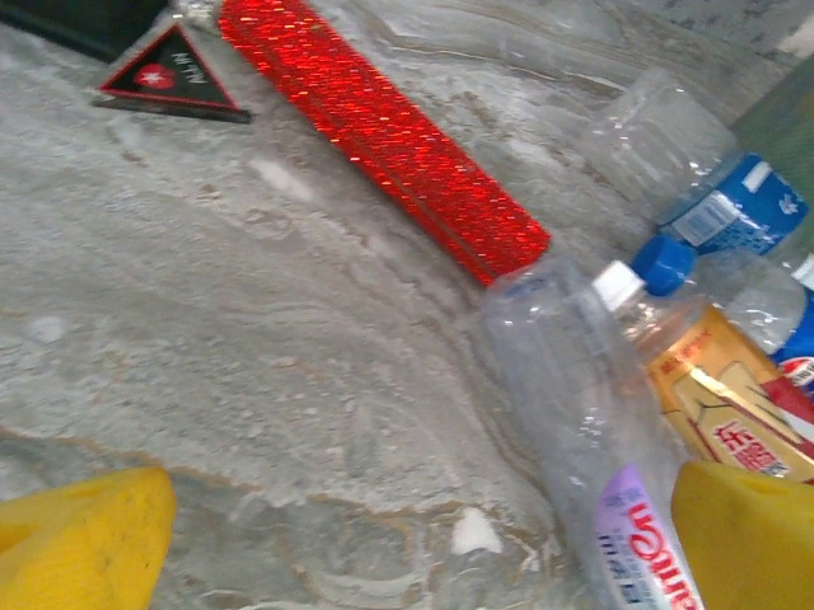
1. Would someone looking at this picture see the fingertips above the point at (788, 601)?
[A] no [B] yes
[B] yes
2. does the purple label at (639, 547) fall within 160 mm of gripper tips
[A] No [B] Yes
[B] Yes
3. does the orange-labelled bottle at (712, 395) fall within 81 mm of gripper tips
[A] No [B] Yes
[A] No
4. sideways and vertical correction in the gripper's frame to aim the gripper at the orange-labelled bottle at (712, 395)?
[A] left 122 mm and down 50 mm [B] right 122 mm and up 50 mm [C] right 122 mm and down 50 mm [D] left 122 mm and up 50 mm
[C] right 122 mm and down 50 mm
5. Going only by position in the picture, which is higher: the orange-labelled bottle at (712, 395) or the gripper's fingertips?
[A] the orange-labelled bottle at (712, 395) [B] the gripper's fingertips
[A] the orange-labelled bottle at (712, 395)
